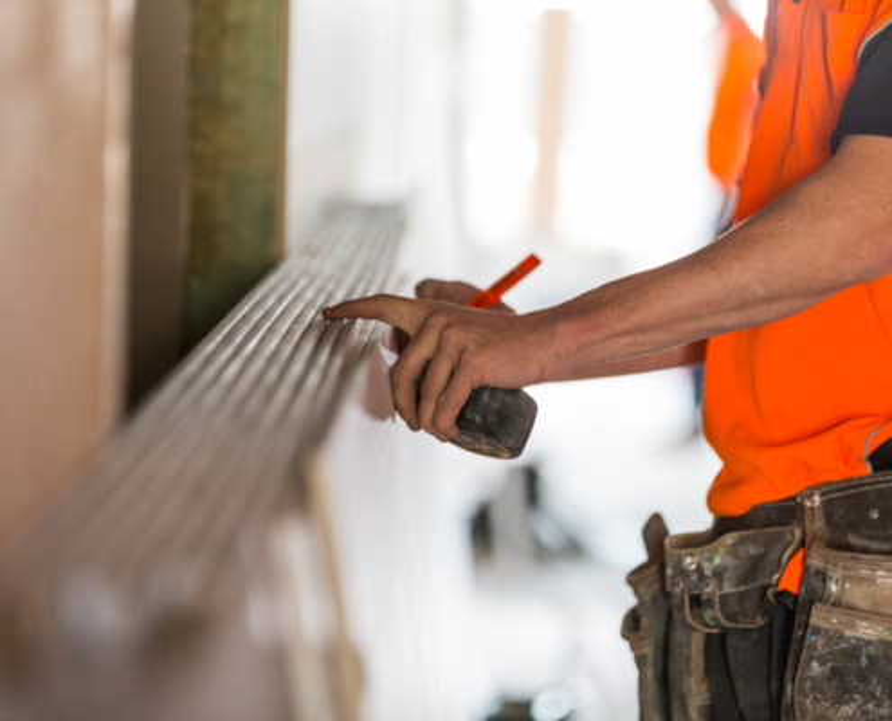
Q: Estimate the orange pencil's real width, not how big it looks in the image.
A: 0.4 inches.
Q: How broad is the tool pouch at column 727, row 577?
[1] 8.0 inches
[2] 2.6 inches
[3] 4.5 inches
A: [3]
